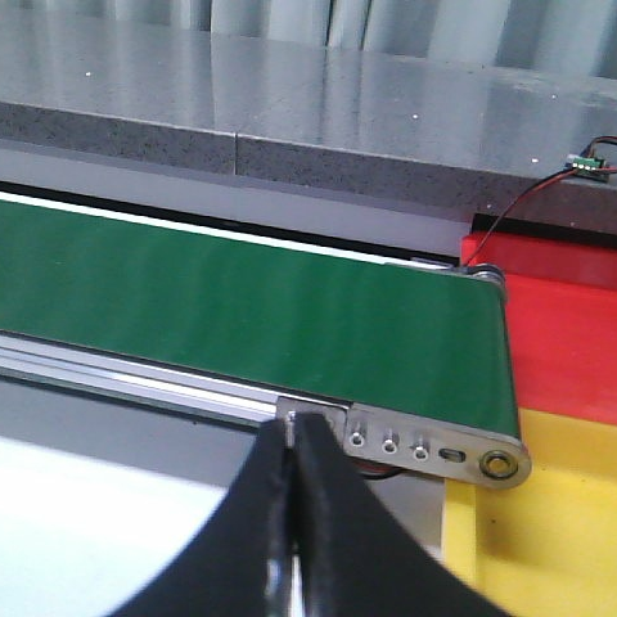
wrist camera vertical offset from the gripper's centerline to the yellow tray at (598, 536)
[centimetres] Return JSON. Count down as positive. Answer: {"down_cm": 15.6}
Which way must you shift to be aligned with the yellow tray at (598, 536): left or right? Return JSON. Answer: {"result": "right"}
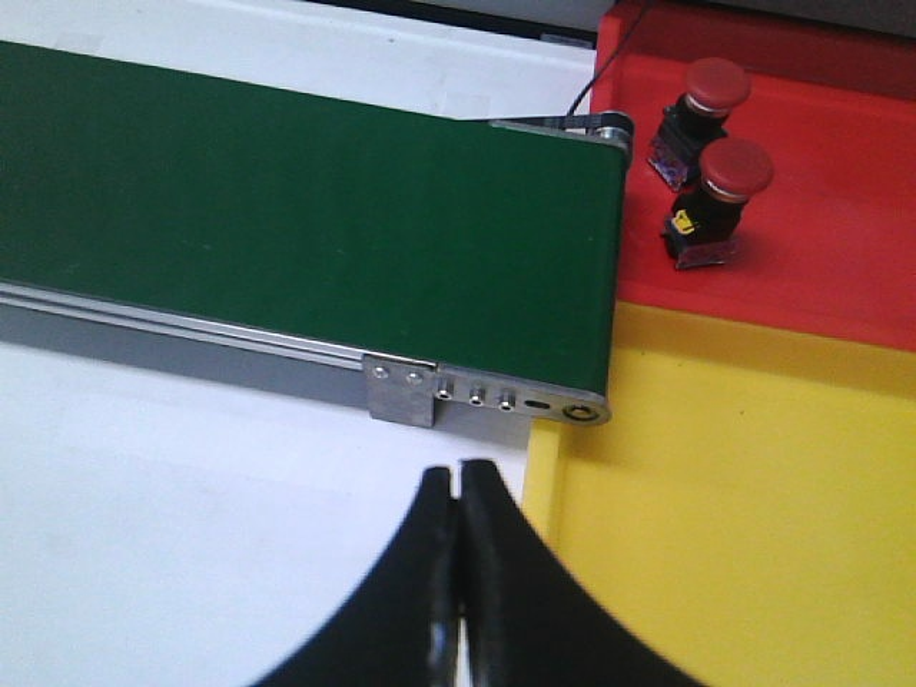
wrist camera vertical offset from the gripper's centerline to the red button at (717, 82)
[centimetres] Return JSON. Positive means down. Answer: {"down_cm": -5.9}
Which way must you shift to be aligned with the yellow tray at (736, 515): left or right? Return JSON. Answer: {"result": "right"}
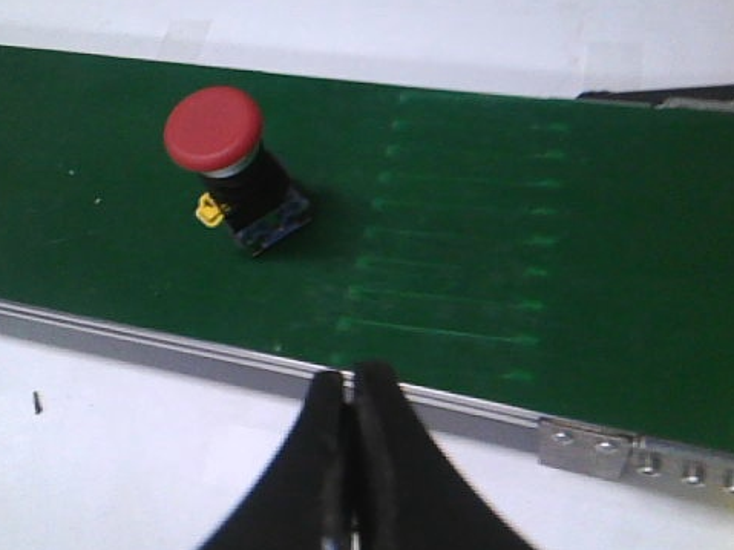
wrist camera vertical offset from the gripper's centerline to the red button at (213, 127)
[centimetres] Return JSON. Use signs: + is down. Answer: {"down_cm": -0.5}
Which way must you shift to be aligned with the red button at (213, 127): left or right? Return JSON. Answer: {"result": "left"}
